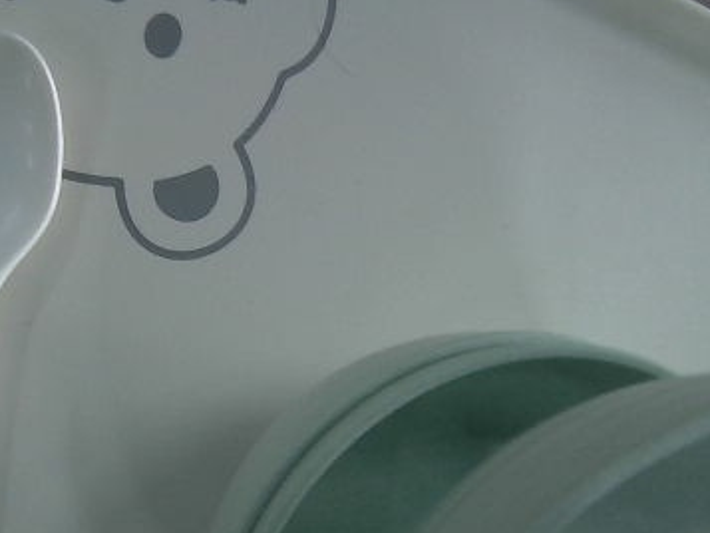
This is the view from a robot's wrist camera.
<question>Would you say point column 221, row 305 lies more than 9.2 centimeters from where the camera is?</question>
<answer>Yes.</answer>
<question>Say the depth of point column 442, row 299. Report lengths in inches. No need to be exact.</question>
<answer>Around 10 inches.</answer>
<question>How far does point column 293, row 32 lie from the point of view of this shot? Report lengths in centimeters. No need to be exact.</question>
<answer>Around 23 centimeters.</answer>
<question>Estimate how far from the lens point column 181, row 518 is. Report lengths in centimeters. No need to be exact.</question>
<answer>Around 23 centimeters.</answer>
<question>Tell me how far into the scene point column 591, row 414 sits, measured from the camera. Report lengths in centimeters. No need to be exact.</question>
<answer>Around 18 centimeters.</answer>
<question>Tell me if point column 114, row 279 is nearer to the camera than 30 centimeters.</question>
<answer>Yes.</answer>
